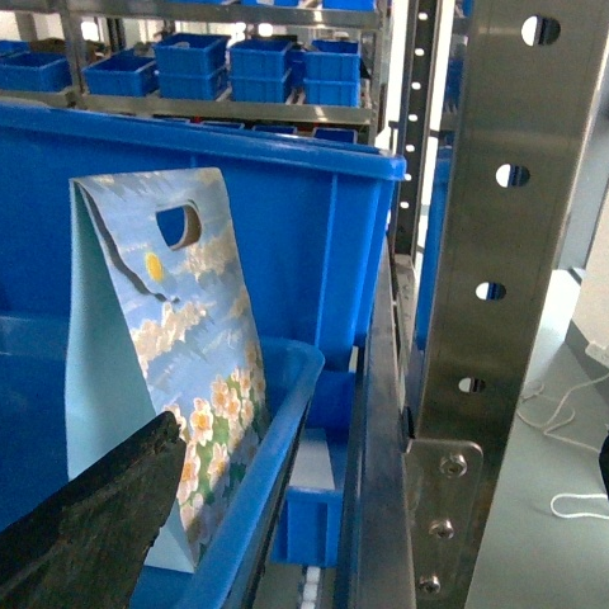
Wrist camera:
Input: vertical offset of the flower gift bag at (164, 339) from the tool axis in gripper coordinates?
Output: 36 mm down.
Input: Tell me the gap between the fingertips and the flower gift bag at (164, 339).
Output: 124 mm.
